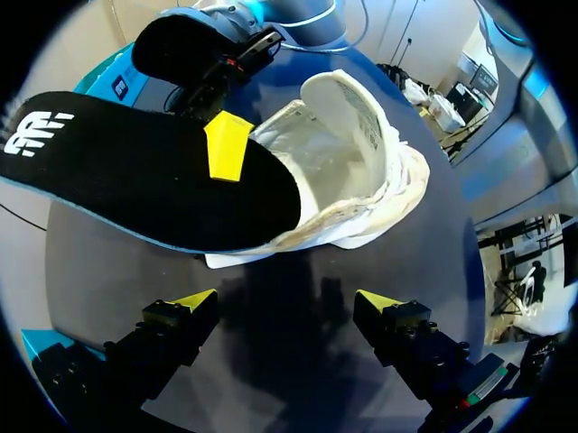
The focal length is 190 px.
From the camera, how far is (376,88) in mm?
312

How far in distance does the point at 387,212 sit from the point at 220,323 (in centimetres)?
20.8

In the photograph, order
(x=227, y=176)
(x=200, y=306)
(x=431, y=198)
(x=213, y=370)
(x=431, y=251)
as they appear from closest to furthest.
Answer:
(x=200, y=306) < (x=227, y=176) < (x=213, y=370) < (x=431, y=251) < (x=431, y=198)

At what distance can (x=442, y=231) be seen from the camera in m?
0.220

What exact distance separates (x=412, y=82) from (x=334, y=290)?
2.421 m

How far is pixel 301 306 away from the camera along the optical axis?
187 mm

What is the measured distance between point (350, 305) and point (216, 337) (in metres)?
0.153

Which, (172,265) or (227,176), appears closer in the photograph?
(227,176)

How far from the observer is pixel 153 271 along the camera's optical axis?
0.613ft

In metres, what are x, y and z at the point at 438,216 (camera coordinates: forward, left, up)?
(0.227, -0.233, 0.008)

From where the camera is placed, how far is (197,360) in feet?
0.522

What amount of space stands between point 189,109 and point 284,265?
6.99 inches

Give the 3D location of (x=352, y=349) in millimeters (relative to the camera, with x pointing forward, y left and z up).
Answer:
(172, -74, -146)

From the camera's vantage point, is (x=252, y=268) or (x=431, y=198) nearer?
(x=252, y=268)

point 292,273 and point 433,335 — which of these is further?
point 292,273

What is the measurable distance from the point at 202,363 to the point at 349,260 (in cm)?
21.1

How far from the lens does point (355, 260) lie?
0.204 metres

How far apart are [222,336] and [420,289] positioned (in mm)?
248

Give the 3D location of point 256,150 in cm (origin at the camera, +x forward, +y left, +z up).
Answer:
(12.7, 2.1, 5.0)

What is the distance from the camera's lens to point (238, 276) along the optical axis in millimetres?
193

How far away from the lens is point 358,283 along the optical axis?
19.6 centimetres

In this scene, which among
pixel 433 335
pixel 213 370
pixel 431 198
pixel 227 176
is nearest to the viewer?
pixel 433 335

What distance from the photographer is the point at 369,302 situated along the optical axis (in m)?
0.083
